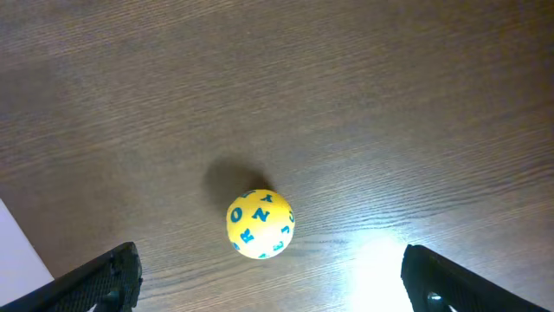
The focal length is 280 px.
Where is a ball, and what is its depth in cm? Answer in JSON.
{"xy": [260, 217], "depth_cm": 24.6}
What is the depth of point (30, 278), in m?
0.298
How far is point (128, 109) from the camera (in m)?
0.284
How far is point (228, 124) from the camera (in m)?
0.294
